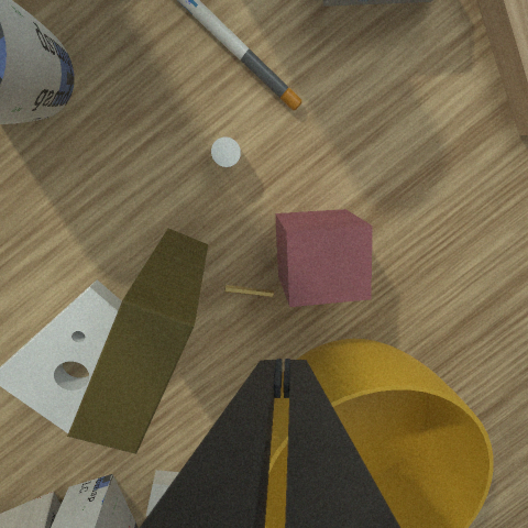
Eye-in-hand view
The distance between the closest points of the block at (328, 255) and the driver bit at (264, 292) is 10 millimeters.
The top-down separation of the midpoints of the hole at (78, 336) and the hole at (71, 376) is 27 millimeters.
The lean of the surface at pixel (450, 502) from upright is 1 deg.
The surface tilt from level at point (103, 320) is 0 deg.
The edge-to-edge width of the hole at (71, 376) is 20 millimeters.
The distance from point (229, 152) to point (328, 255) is 77 millimeters.
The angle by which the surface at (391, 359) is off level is 86 deg.
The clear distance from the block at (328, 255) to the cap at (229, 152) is 40 millimeters.
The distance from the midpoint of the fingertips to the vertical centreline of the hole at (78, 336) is 117 millimeters.
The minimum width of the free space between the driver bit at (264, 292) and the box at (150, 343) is 20 millimeters.
